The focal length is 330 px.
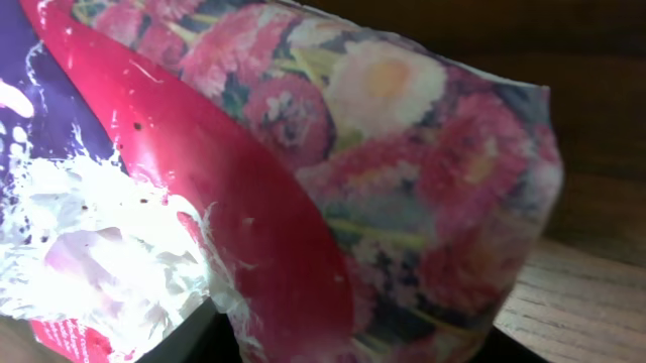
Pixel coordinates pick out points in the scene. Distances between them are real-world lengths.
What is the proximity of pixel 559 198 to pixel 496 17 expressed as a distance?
4.5 cm

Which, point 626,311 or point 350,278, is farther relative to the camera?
point 626,311

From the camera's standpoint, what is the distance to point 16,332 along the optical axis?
0.35 m

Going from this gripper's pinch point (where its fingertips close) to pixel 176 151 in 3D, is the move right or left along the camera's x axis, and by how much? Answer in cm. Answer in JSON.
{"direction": "left", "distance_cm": 3.2}

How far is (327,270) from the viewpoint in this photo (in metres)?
0.06

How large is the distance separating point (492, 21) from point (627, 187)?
1.87 inches

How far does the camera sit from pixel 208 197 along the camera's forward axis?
0.07 metres

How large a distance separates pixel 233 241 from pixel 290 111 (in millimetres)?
29

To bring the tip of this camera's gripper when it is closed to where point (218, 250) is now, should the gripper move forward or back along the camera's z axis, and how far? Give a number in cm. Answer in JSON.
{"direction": "back", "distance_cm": 2.4}

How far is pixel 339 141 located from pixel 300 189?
12 millimetres

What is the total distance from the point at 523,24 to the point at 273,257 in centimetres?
7.1

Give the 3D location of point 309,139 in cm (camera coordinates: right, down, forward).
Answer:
(-0.2, -0.8, 6.4)

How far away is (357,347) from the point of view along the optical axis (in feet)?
0.21

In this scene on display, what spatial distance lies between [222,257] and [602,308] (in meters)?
0.10

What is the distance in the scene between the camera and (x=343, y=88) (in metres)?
0.06

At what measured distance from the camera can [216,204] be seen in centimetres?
7.0

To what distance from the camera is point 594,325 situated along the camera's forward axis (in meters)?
0.09

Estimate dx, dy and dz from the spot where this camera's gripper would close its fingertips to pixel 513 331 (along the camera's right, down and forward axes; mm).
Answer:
(59, 11, 4)

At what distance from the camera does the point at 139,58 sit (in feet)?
0.26

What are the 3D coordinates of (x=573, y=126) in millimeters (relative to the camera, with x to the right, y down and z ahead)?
(56, -12, 72)

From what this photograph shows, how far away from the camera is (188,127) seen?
72mm

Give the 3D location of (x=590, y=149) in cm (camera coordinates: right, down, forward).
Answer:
(6.0, -0.7, 7.2)

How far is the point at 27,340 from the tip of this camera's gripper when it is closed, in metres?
0.42
